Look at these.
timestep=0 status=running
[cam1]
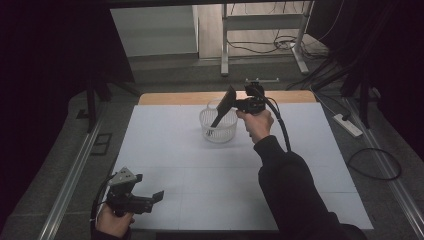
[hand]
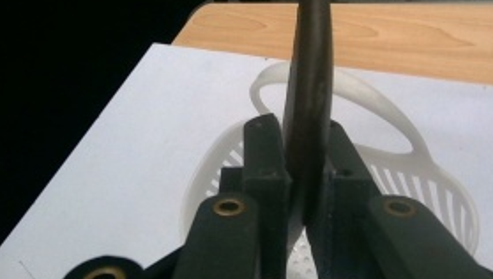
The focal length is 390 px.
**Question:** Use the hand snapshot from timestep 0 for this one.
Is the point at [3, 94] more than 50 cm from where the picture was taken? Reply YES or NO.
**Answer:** YES

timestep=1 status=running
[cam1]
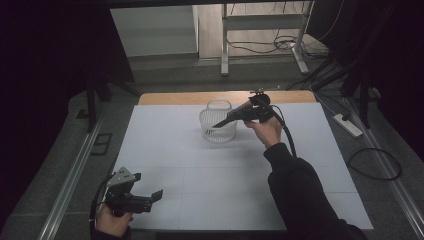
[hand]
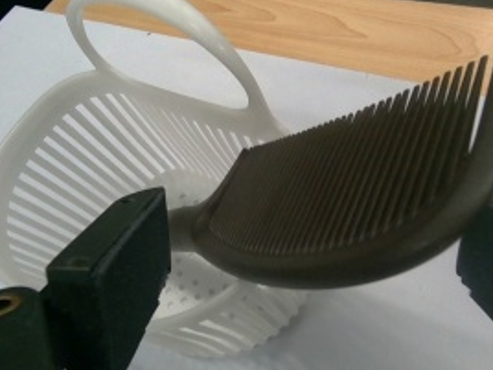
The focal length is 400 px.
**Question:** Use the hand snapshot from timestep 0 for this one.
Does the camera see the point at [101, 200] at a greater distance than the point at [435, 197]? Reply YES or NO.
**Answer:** YES

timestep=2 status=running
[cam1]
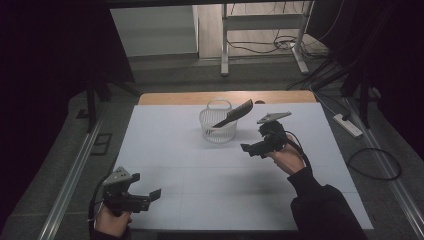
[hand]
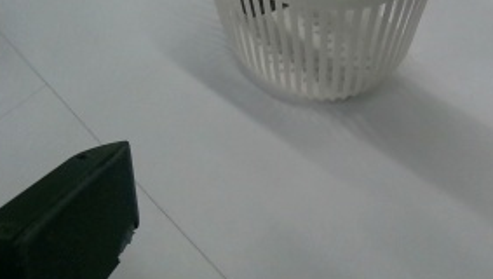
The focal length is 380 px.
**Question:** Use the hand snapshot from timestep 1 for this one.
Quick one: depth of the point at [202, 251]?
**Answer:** The camera is 13.4 cm from the point at [202, 251].

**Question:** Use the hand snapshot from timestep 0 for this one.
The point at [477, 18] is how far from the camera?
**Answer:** The camera is 31.5 cm from the point at [477, 18].

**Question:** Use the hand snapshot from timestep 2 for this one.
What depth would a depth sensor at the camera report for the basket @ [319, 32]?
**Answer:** Looks like 17.8 cm.

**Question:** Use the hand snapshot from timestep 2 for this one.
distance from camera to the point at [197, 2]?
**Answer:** The depth is 29.9 cm.

